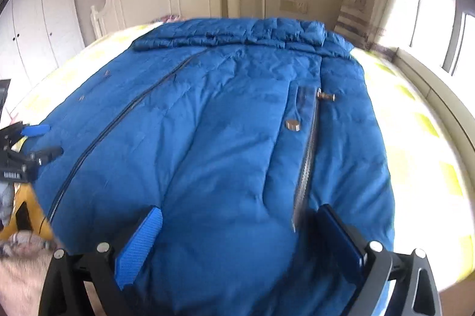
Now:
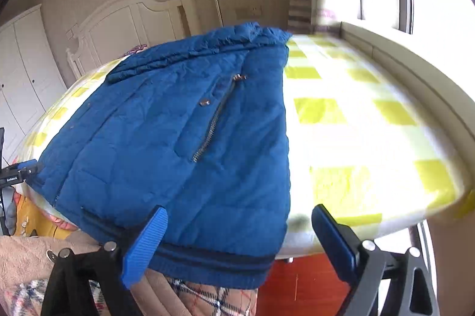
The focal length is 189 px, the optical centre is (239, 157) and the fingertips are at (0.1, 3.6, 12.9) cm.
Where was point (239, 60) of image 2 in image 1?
[315, 67]
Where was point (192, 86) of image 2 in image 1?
[266, 90]
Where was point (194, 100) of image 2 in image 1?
[275, 115]
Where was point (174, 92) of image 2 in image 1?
[239, 90]
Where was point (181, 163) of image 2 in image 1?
[279, 232]
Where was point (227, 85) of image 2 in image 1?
[312, 103]
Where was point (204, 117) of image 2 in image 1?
[297, 152]
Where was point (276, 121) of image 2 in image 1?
[387, 189]
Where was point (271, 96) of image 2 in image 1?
[378, 147]
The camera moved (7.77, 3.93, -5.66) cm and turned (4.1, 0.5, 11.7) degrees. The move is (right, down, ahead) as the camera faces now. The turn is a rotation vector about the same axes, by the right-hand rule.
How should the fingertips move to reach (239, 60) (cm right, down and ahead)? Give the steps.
Same point in image 1: (315, 67)
Lens distortion: too large to triangulate
Depth ~ 28.9 cm
Right of the camera ~ 0.1 cm
Down from the camera ~ -16.6 cm
Offset = (right, down, depth) - fingertips = (0.1, -16.6, 28.9) - (0.1, 3.6, 12.9) = (0.0, -20.2, 16.0) cm
Between the fingers? no
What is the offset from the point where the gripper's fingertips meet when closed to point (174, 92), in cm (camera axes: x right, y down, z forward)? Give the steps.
Same point in image 1: (239, 90)
Lens distortion: too large to triangulate
Depth ~ 24.2 cm
Right of the camera ~ -9.1 cm
Down from the camera ~ -9.2 cm
Offset = (right, down, depth) - fingertips = (-9.1, -9.2, 24.2) - (0.1, 3.6, 12.9) = (-9.2, -12.8, 11.3) cm
Between the fingers? no
